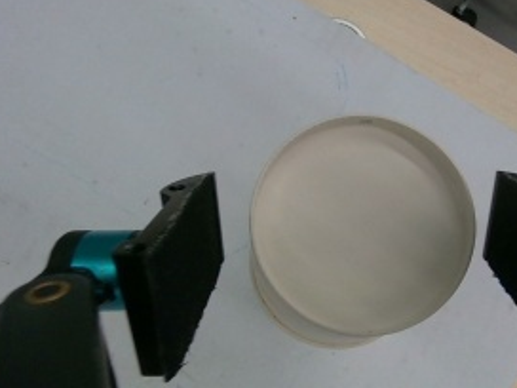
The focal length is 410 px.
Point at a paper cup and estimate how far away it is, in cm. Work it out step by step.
Pixel: (363, 212)
Endpoints: (363, 116), (363, 341)
Apparent size = 341 - 116 = 225 px
Actual size ~ 5.4 cm
Depth = focal length * actual size / apparent size = 410 * 5.4 / 225 = 9.8 cm
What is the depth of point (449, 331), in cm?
26.8
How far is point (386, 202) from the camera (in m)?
0.103
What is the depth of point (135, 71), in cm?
29.7
